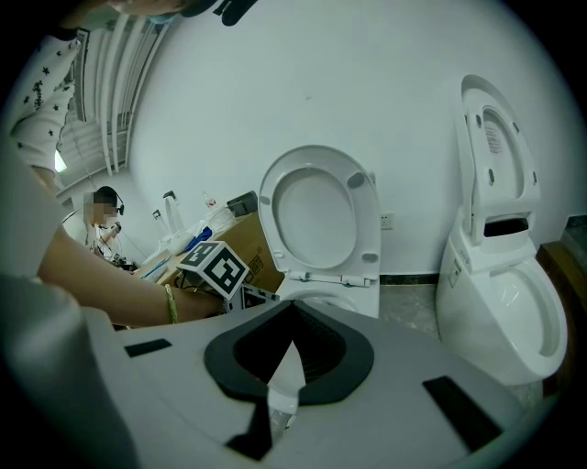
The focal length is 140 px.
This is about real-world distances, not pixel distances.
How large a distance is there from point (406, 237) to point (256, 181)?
839 millimetres

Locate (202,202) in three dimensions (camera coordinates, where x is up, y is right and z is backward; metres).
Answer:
(0.258, -0.771, -1.048)

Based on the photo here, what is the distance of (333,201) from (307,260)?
0.213 m

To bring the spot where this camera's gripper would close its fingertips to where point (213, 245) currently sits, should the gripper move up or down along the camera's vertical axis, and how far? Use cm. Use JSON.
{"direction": "up", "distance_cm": 3.3}

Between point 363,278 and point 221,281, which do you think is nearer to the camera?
point 221,281

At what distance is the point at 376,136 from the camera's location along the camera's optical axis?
42.0 centimetres

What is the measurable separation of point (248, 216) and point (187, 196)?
0.970 metres

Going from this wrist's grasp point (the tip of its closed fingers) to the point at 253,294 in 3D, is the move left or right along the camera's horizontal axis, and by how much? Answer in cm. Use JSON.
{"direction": "left", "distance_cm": 6.2}

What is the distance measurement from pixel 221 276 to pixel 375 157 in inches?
24.91

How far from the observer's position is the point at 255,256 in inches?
26.39

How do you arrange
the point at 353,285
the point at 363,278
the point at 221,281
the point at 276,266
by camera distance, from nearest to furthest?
the point at 221,281 → the point at 363,278 → the point at 353,285 → the point at 276,266

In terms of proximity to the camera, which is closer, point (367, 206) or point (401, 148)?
point (367, 206)

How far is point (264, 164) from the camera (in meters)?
0.663

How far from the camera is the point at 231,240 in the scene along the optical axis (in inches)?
22.04

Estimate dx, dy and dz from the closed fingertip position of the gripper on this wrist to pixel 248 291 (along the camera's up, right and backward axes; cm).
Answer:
(-4.6, -6.7, -10.9)

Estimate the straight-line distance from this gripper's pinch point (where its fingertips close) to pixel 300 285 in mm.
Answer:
422

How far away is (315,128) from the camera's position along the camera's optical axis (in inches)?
19.47

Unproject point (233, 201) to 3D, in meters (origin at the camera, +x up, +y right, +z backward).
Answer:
(0.186, -0.342, -0.756)

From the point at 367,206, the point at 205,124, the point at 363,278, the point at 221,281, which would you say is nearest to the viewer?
the point at 221,281

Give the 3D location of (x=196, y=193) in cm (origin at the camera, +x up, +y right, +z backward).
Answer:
(33.8, -82.1, -102.6)

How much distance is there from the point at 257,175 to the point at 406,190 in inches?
28.65

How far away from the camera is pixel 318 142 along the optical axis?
51.9 cm

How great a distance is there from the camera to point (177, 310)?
0.139m

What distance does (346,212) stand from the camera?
1.101 feet

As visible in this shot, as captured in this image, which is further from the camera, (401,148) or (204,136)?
(204,136)

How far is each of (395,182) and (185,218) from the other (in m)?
1.876

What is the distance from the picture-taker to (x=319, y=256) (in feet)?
1.399
